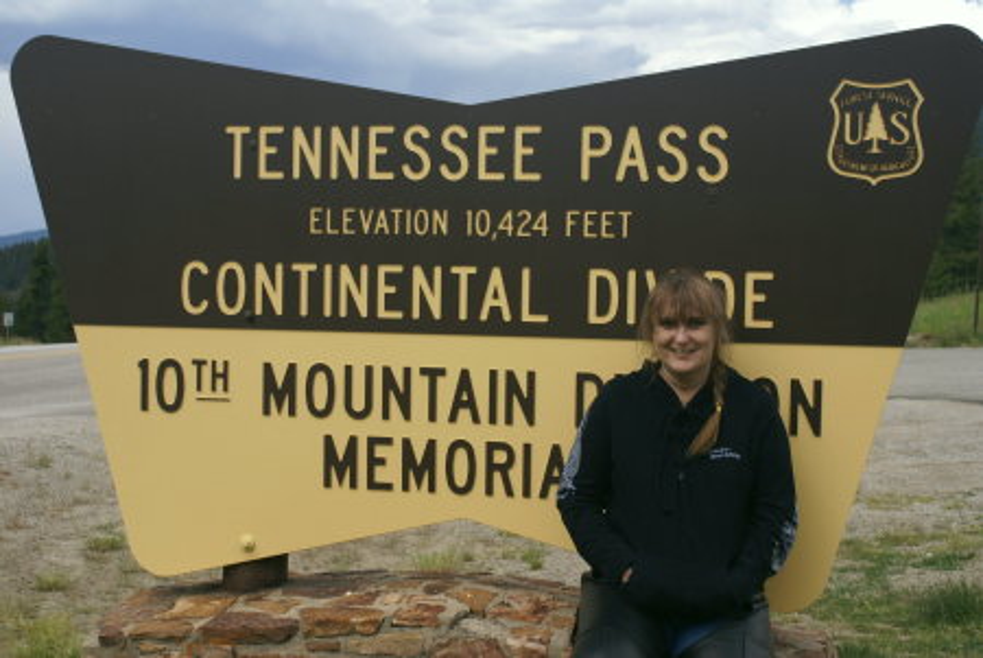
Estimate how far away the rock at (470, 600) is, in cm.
353.8
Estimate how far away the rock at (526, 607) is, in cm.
349.0
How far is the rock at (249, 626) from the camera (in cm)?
343.8
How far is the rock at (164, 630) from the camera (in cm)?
347.5
